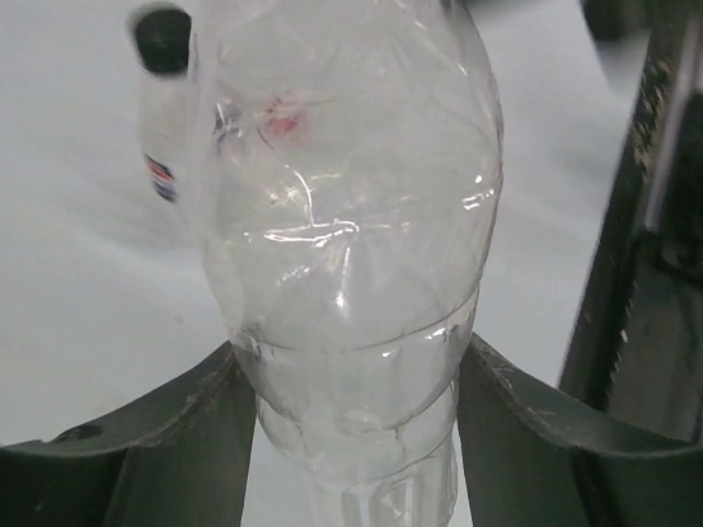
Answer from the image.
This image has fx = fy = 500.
- what is distance between the spot at pixel (493, 395) and the spot at pixel (591, 384)
(Unit: meters)
- 0.268 m
- How far away from the viewer does the spot at pixel (591, 384) sit in meters?
- 0.324 m
- depth from camera for the spot at pixel (493, 395)
(Unit: meters)
- 0.098 m
- Calculate the distance from the spot at pixel (549, 92) to the spot at pixel (261, 497). (Unit: meters)
- 0.408 m
- What's the camera's distance to the spot at pixel (261, 497) in meters?
- 0.284 m
- Less than 0.4 m between the lens and the spot at pixel (262, 513)? True or false?
- true
